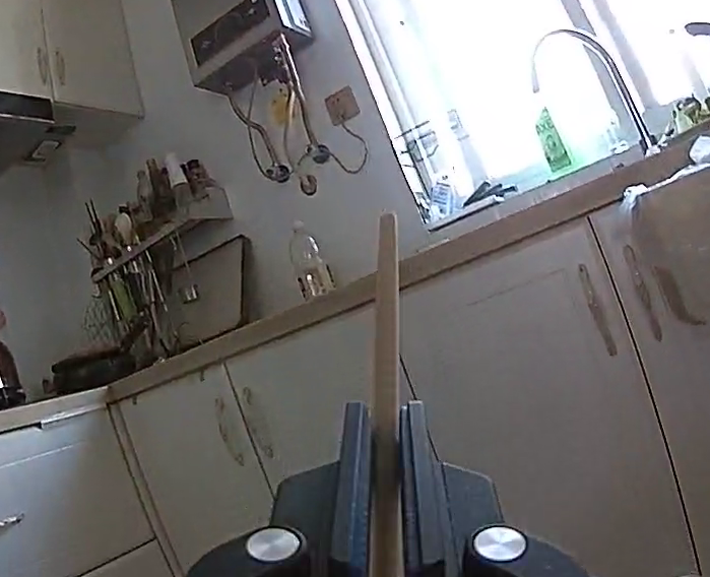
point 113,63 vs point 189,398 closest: point 189,398
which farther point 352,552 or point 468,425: point 468,425
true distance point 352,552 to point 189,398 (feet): 4.2
